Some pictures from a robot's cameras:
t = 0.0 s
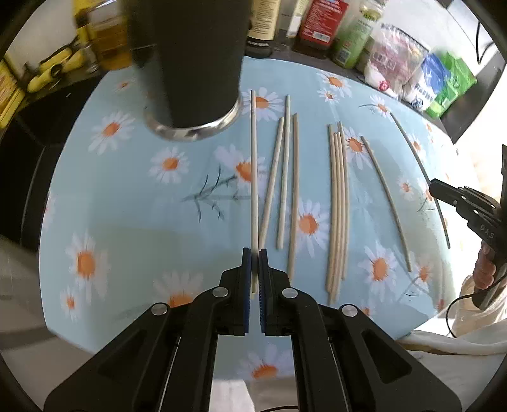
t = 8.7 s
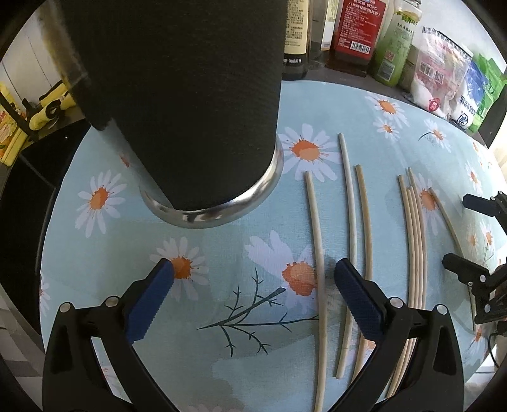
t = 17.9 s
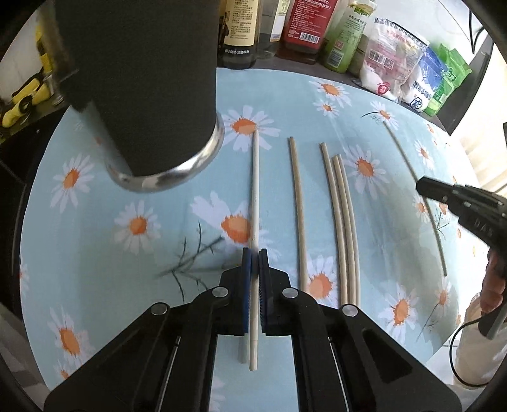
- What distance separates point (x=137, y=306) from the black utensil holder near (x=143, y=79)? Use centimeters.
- approximately 13.8 cm
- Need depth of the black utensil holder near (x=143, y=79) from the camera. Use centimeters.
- approximately 6.6 cm
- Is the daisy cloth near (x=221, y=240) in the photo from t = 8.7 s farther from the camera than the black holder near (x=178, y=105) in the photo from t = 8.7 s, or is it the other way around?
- the daisy cloth
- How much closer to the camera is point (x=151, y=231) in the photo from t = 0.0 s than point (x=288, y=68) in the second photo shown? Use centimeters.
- 3.0 cm
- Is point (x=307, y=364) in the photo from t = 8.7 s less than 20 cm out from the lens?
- yes
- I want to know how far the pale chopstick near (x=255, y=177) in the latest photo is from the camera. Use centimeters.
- approximately 15.7 cm
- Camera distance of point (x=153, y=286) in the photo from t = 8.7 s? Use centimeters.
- approximately 8.2 cm
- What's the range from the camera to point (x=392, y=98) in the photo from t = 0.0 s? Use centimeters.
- approximately 29.2 cm
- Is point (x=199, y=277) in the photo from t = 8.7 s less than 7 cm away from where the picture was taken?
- no
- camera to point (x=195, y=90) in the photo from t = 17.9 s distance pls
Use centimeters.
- approximately 9.8 cm
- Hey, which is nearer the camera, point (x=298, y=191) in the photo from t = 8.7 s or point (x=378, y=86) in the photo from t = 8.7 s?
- point (x=298, y=191) in the photo from t = 8.7 s
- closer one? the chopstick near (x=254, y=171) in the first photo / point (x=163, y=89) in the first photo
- point (x=163, y=89) in the first photo
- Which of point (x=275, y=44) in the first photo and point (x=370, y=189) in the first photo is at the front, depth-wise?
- point (x=370, y=189) in the first photo
